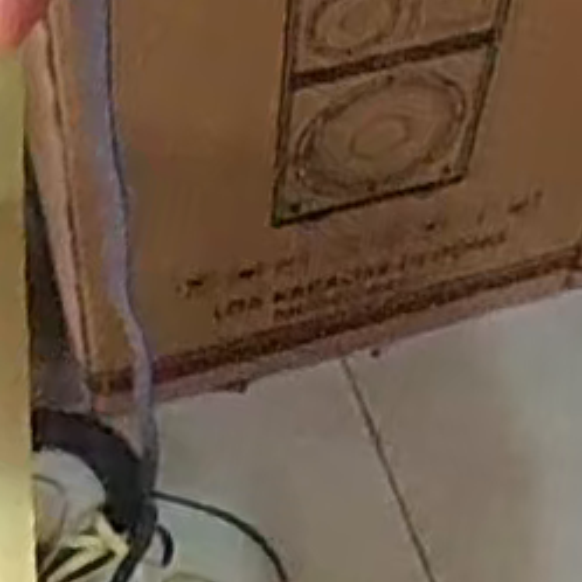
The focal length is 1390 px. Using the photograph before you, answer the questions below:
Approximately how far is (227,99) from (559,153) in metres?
0.463

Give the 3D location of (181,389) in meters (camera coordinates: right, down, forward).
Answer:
(-0.122, 0.109, 1.542)

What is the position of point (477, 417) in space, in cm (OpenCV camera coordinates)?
(20.9, 14.1, 156.1)

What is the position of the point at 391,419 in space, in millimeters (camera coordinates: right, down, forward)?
(110, 141, 1527)

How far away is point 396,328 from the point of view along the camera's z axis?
62.20 inches

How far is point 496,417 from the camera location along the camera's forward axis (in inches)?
61.64

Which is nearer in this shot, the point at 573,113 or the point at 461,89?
the point at 461,89

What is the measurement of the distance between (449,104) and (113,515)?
533mm

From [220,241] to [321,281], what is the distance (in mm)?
146

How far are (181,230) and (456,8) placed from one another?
1.121 feet

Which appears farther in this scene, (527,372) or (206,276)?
(527,372)

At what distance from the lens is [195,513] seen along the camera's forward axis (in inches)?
56.24

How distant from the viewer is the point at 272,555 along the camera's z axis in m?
1.429

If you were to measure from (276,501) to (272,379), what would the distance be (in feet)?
0.545

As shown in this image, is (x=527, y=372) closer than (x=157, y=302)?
No

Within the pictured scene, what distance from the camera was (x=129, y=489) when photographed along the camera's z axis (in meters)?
1.450

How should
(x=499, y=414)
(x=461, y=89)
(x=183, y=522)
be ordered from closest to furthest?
(x=461, y=89) → (x=183, y=522) → (x=499, y=414)

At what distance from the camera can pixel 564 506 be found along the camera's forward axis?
60.01 inches

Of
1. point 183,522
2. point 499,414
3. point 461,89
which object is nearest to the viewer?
point 461,89

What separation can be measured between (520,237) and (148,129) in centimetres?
53.9

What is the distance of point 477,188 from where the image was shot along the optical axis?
4.826 feet

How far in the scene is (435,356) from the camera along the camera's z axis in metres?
1.597

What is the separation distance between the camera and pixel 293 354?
1.547 m
